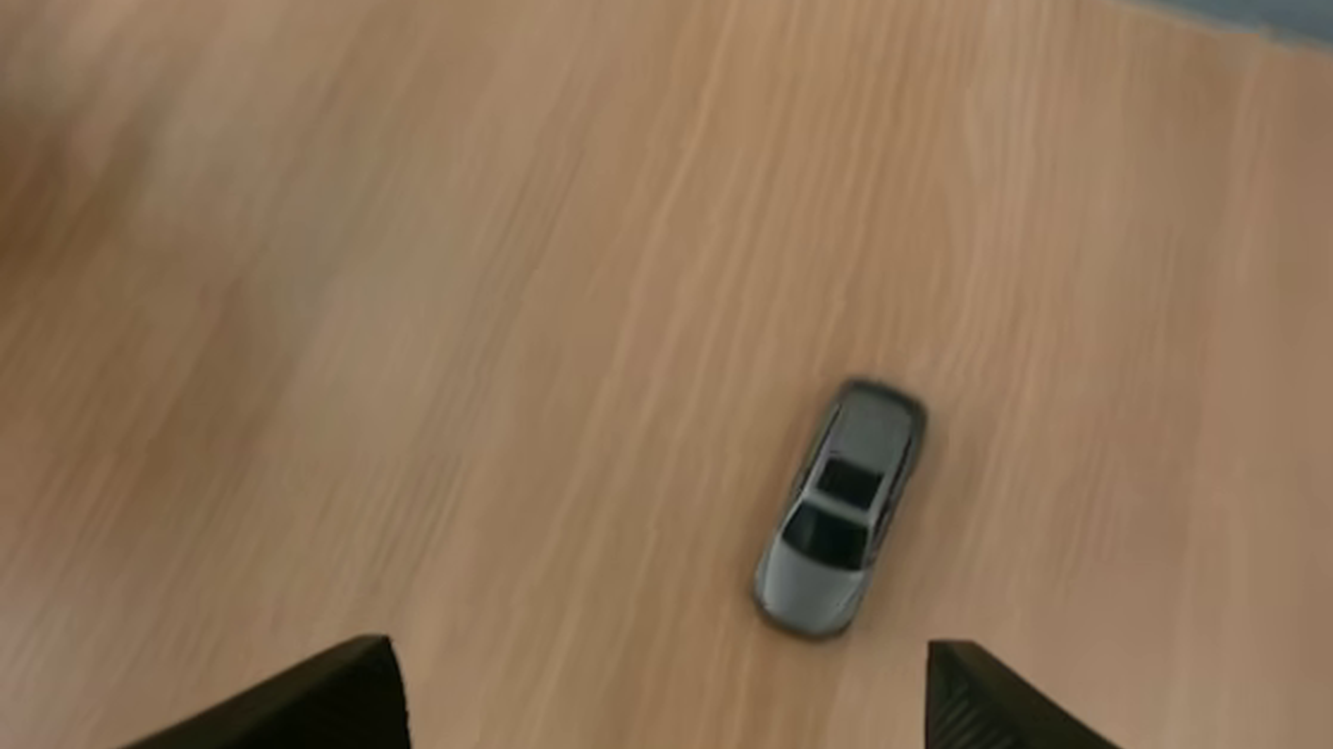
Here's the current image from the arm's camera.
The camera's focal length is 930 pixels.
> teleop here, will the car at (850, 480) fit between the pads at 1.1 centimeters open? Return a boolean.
false
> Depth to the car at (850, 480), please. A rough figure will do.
About 0.22 meters.
